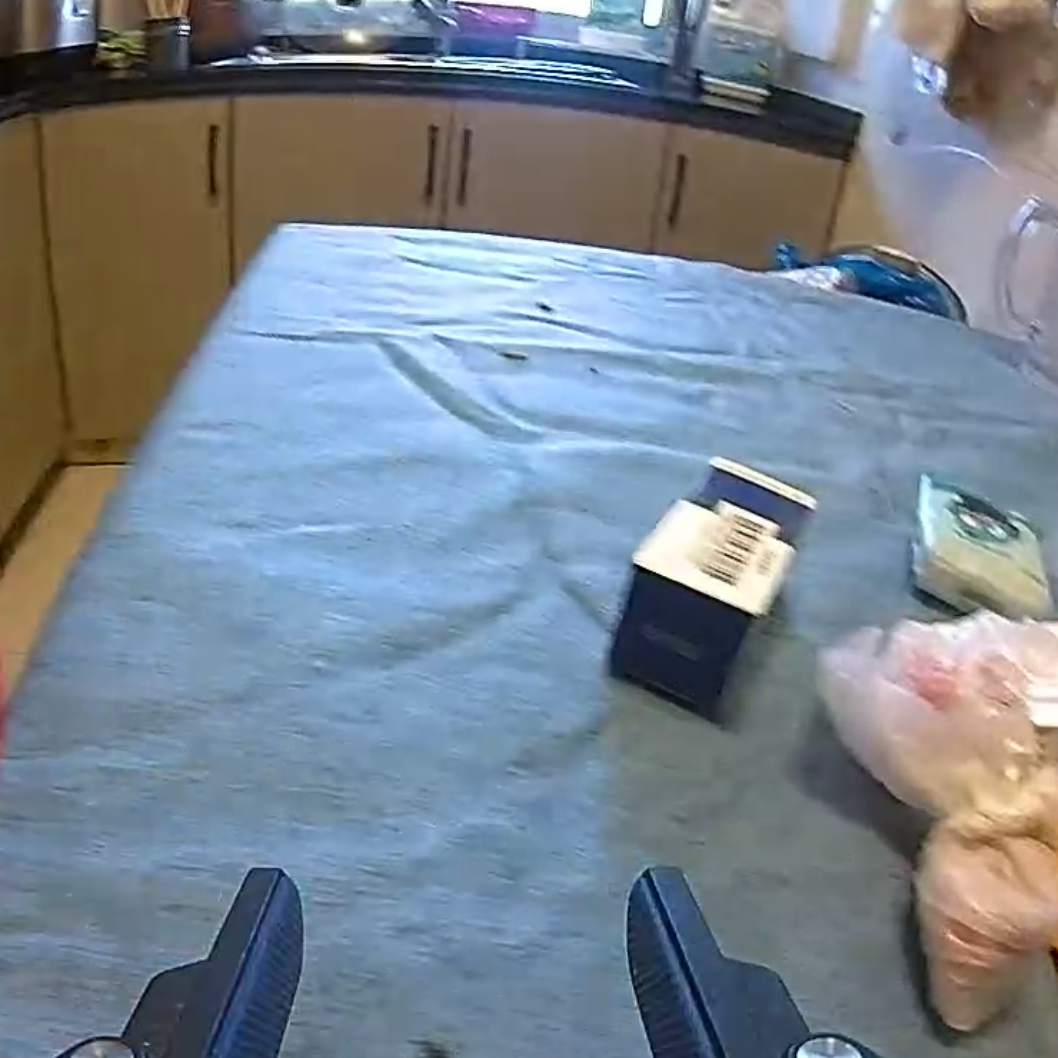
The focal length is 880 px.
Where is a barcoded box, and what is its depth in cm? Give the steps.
Pixel: (707, 572)
Opposite edges: (638, 551), (769, 610)
Apparent span = √((769 - 638)² + (610 - 551)²) = 144 px
Physical span ≈ 3.6 cm
Distance from the camera = focal length × physical span / apparent span = 880 × 3.6 / 144 = 22.0 cm
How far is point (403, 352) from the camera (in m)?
0.392
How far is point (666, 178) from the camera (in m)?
1.335
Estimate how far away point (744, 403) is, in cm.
39.6
